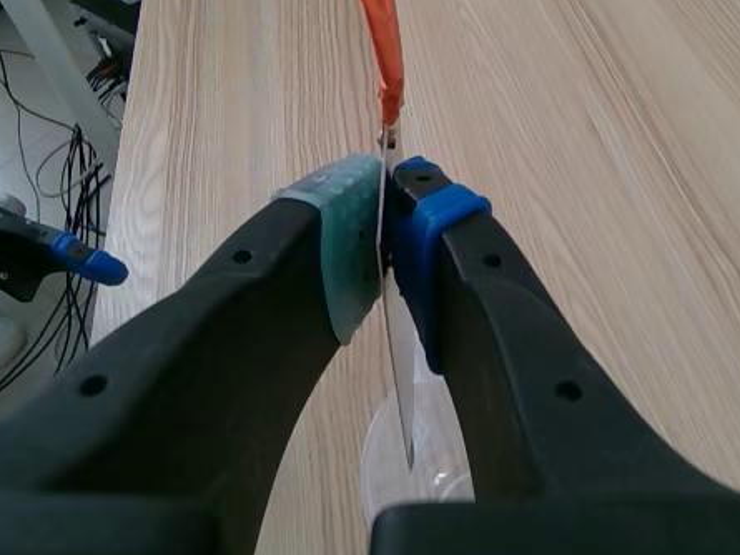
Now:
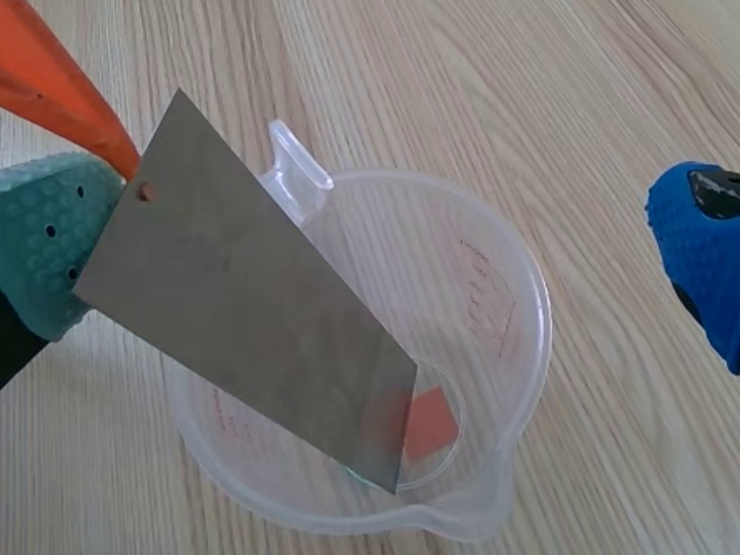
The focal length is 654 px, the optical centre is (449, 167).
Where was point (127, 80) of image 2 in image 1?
hidden
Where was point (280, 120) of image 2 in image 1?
hidden
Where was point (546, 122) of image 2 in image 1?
[617, 295]
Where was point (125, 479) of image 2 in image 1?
[278, 546]
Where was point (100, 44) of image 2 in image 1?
[266, 176]
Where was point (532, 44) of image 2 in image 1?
[611, 223]
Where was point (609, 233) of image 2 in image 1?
[659, 401]
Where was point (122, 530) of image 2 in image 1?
out of view
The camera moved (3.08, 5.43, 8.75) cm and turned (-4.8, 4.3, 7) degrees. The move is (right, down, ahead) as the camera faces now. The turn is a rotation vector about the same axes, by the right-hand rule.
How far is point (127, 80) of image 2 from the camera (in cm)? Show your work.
Same point in image 1: hidden, so can't triangulate
Estimated depth ≈ 33.9 cm
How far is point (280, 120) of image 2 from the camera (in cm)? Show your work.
Same point in image 1: hidden, so can't triangulate
Estimated depth ≈ 31.9 cm
